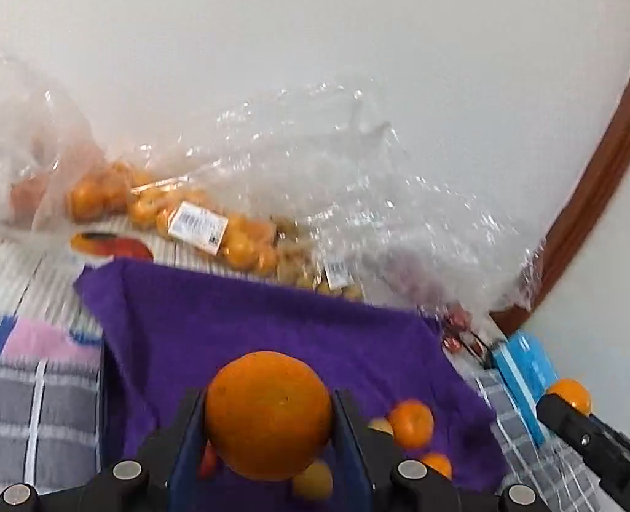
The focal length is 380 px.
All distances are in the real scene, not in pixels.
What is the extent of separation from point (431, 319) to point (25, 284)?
0.43m

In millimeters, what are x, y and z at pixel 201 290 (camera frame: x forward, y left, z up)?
(292, 90, -27)

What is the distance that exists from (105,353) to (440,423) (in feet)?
1.00

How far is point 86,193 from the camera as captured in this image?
0.32 metres

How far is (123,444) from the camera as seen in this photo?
165 millimetres

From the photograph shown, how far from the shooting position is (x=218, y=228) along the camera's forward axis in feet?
1.22

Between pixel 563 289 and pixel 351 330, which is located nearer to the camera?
pixel 351 330

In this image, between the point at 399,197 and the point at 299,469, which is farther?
the point at 399,197

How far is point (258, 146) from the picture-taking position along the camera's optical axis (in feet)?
1.25

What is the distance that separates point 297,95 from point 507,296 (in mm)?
473

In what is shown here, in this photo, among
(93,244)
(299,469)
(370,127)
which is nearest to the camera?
(299,469)

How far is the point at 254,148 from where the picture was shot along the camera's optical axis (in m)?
0.38

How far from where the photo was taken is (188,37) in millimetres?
347

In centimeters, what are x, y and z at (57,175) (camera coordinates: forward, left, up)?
(25.5, 20.8, 7.4)

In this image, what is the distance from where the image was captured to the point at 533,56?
0.46m

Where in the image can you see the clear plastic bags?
[337,171]

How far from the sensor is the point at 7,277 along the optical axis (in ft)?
0.73

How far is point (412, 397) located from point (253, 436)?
29.2cm
